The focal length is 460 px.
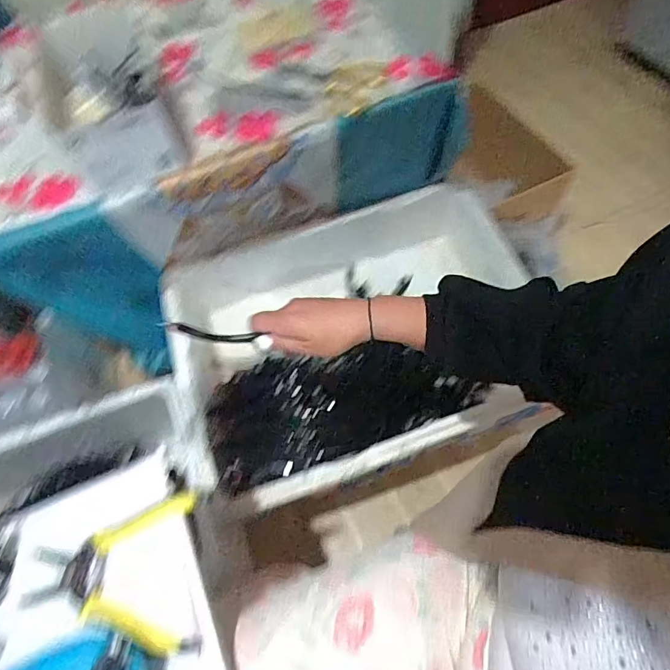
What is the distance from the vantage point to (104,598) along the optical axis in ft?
1.221

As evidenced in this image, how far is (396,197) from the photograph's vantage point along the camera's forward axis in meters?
0.844

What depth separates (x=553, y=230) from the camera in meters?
1.138

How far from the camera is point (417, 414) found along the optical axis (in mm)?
676

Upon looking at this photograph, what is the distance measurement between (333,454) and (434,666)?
309mm

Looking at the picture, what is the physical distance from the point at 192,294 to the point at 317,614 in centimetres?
58.3

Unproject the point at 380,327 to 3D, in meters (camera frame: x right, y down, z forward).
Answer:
(0.045, -0.007, 0.449)

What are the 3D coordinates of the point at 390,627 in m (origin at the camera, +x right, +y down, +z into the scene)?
(0.049, 0.252, 0.391)

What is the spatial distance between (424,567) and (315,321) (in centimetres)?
25.6

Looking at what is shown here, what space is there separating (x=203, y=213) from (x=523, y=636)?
2.041 feet

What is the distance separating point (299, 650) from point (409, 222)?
715 millimetres

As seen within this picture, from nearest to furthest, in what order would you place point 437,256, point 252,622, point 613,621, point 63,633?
point 613,621, point 63,633, point 252,622, point 437,256

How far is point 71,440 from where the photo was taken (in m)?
0.800

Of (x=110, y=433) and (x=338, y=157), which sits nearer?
(x=338, y=157)

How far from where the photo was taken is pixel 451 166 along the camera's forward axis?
0.832 metres

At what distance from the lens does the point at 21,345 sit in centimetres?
78.4

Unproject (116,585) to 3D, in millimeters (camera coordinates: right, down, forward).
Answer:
(-180, 207, 377)

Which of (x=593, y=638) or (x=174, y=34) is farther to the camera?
(x=174, y=34)

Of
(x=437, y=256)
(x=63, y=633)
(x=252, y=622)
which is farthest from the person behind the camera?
(x=437, y=256)

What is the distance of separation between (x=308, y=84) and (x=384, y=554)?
0.611 metres

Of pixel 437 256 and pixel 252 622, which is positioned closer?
pixel 252 622

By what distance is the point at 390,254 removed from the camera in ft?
3.028

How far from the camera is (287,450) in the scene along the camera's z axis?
65.8cm
